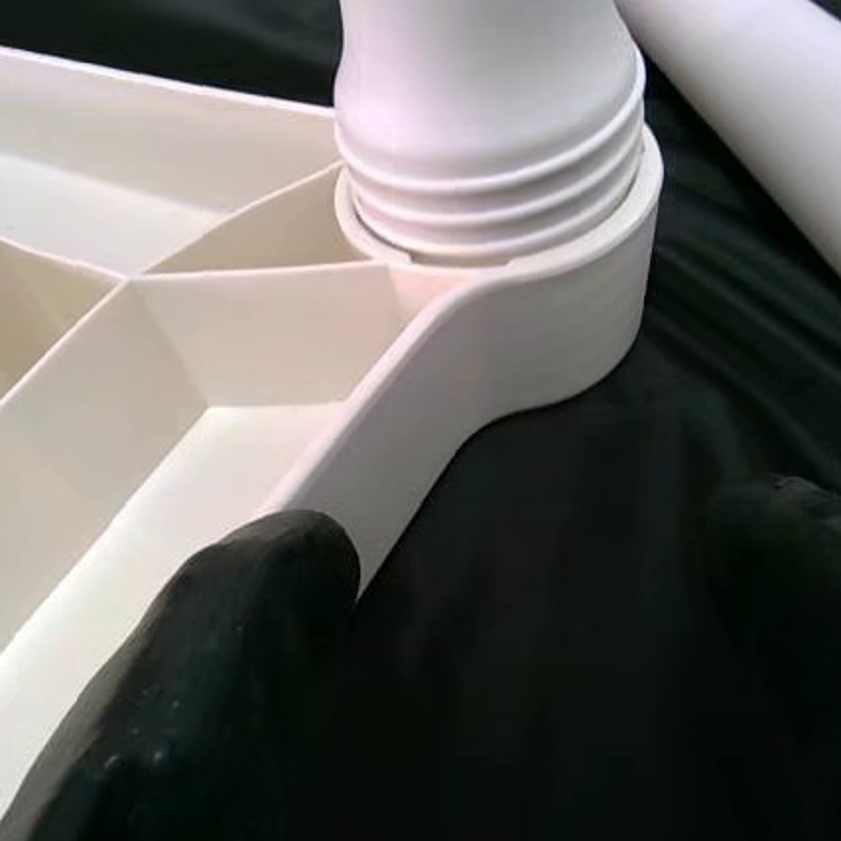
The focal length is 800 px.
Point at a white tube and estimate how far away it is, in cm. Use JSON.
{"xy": [487, 113], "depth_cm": 11.8}
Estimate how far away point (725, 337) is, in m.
0.165
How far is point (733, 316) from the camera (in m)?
0.167
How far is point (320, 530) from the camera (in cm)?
9.2
